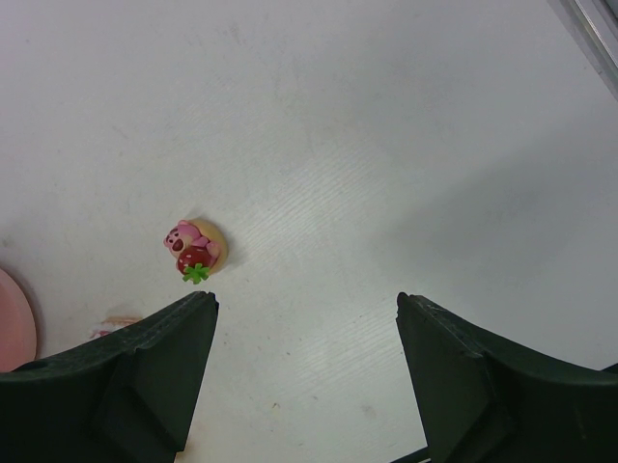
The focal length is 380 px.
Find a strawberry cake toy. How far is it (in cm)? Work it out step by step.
Location: (198, 246)
Edge pixels: (176, 259), (221, 234)
Span in pixels = √((221 − 176)² + (259 − 234)²) = 51 px
Physical span ≈ 5.4 cm
Distance from the camera = focal length × physical span / span in pixels = 380 × 5.4 / 51 = 40.2 cm
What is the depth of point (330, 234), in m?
0.37
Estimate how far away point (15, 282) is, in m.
0.47
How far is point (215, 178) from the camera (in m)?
0.40
